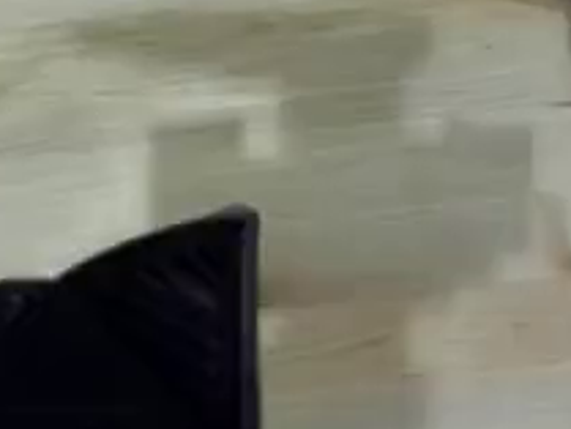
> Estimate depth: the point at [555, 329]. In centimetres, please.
54.0cm
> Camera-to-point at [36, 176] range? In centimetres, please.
51.5cm
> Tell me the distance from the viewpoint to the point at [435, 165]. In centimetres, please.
53.0cm
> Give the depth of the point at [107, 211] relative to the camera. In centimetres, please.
51.8cm
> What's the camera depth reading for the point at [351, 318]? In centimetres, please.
53.1cm
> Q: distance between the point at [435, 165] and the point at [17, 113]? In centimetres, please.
22.1cm
